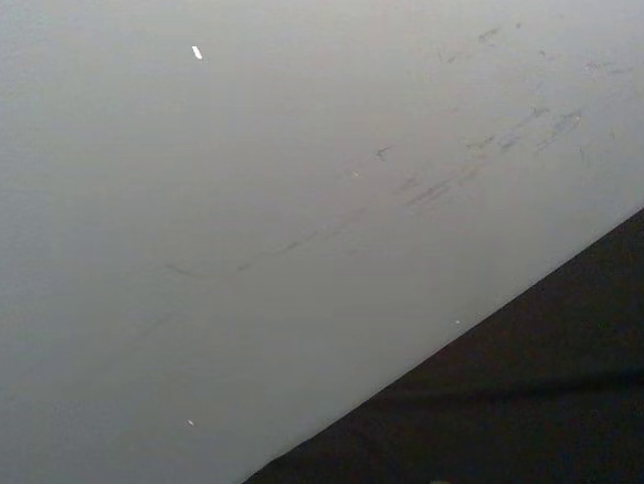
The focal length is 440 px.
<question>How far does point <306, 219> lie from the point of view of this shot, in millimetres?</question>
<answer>382 mm</answer>
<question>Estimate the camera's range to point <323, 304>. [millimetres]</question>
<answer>396 mm</answer>
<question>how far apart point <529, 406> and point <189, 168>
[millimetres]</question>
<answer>297 mm</answer>
